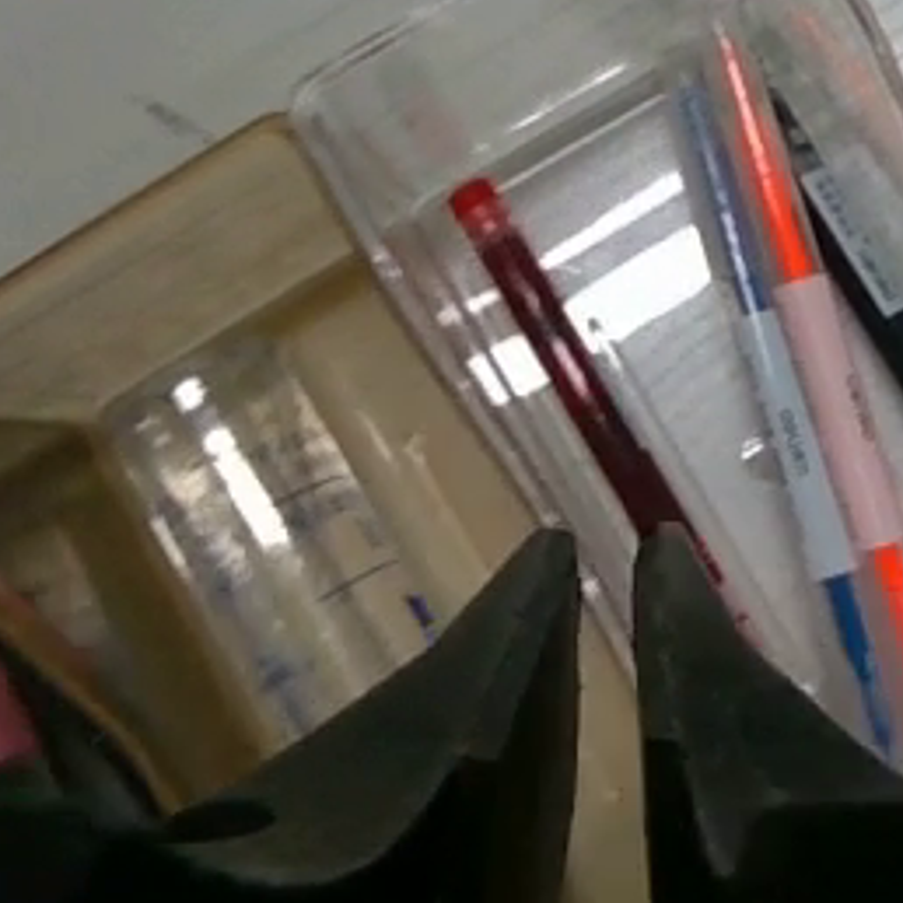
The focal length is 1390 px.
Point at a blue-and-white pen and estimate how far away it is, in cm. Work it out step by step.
Pixel: (827, 544)
Edge pixels: (681, 80), (892, 752)
Size in pixels = √((892 − 681)² + (752 − 80)²) = 704 px
Actual size ≈ 12.9 cm
Depth = focal length × actual size / size in pixels = 1390 × 12.9 / 704 = 25.5 cm
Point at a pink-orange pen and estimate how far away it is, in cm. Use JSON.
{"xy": [803, 288], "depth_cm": 24.7}
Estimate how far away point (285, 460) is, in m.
0.260
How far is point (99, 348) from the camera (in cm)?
23.8
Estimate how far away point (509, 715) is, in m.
0.094
